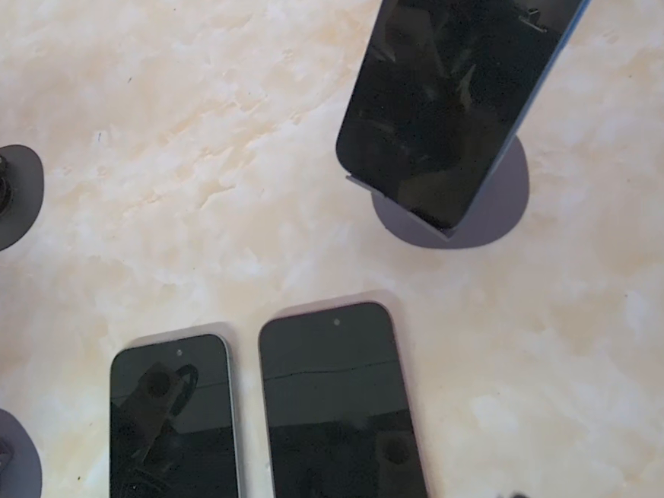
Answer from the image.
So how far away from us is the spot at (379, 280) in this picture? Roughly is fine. Close to 29 cm.
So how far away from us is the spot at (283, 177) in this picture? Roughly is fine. Close to 31 cm.
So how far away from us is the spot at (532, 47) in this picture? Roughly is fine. Close to 20 cm.
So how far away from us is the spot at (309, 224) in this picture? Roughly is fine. Close to 30 cm.
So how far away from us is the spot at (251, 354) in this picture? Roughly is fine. Close to 28 cm.
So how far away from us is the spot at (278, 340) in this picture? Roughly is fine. Close to 27 cm.
